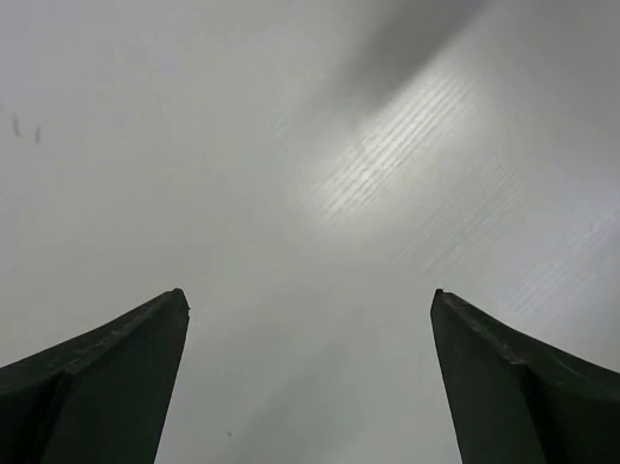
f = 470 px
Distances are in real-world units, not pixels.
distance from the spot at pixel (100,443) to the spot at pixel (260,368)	249 millimeters
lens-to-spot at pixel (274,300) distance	339 millimeters
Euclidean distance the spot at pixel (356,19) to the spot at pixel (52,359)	328 millimeters
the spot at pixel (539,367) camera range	81 millimeters
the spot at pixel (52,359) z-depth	93 millimeters
